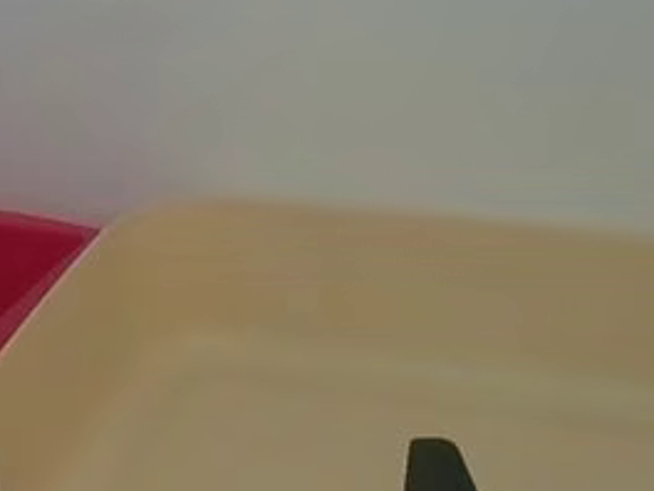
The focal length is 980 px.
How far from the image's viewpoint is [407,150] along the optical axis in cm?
43.3

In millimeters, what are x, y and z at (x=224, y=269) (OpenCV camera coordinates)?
(-49, 11, 464)

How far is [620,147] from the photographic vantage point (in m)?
0.43

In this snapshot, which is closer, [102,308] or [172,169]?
[102,308]

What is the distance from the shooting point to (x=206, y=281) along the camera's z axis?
0.47m

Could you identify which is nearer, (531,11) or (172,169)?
(531,11)

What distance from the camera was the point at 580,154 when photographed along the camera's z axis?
1.406 feet

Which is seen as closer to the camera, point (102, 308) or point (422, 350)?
point (102, 308)

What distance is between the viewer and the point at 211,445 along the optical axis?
413 mm

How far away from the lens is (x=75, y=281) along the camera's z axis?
380 mm

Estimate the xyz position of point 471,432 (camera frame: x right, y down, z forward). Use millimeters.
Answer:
(59, 78, 418)

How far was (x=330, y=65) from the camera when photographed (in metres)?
0.43

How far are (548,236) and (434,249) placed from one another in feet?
0.15

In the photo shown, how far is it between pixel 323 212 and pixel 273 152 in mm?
35

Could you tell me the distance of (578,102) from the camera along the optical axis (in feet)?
1.38

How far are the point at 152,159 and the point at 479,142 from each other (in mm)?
145

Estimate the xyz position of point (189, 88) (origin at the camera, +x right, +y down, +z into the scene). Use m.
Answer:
(-0.061, -0.070, 0.434)

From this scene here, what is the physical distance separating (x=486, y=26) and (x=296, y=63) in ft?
0.26

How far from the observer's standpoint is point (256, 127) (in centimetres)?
43.6

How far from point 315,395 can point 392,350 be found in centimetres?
4.3

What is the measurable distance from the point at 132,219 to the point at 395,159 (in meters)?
0.12
